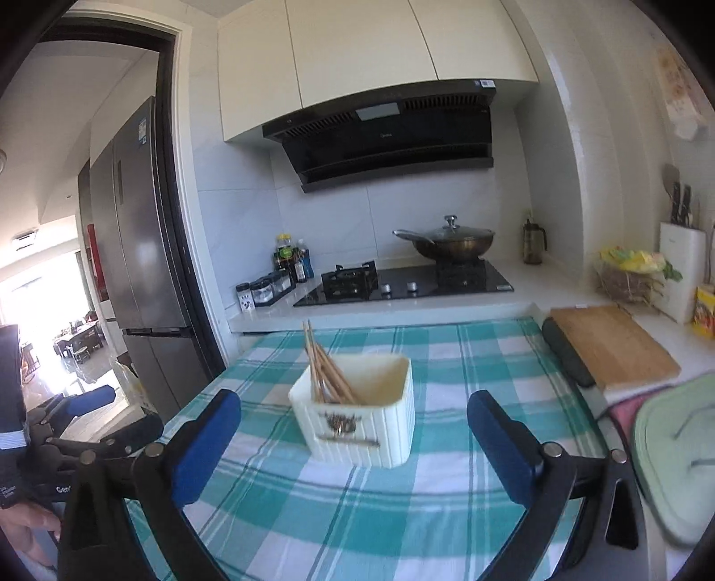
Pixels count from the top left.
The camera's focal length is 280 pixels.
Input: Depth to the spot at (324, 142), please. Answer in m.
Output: Looks like 1.005 metres.
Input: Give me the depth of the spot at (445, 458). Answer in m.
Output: 0.347 metres, roughly.
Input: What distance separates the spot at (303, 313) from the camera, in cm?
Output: 90.2 centimetres, roughly.
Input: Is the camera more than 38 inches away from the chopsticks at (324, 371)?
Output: no
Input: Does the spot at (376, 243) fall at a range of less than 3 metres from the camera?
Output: yes
